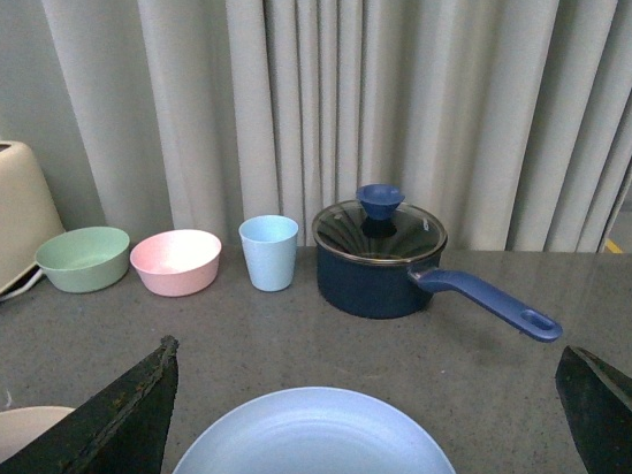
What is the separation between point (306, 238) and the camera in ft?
2.326

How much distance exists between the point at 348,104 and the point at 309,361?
1.073 ft

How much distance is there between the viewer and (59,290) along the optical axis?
0.612 m

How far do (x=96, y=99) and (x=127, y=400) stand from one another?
2.096 ft

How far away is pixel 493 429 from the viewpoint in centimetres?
40.9

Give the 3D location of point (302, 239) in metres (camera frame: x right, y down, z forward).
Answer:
(-0.021, 0.005, 0.711)

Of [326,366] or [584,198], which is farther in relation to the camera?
[584,198]

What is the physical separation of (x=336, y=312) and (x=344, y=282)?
0.045 metres

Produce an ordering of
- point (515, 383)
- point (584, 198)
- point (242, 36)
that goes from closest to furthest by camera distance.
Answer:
point (515, 383) < point (242, 36) < point (584, 198)

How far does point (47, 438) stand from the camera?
0.225ft

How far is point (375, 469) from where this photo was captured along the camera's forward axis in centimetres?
36.8

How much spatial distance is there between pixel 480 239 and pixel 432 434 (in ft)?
1.241

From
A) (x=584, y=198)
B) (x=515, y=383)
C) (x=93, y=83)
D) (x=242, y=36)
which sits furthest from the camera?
(x=584, y=198)

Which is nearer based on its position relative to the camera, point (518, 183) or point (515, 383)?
point (515, 383)

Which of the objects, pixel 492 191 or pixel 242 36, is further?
pixel 492 191

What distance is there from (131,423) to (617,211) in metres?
0.760

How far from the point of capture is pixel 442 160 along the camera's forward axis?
0.648m

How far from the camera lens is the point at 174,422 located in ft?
1.391

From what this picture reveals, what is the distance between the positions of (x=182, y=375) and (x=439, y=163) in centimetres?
43.5

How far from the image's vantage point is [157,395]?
0.087 m

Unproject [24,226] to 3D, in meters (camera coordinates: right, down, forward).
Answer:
(-0.391, -0.014, 0.621)

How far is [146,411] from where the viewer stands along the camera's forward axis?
0.083 m

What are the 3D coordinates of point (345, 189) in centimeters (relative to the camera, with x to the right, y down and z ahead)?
(4.3, -6.8, 66.0)
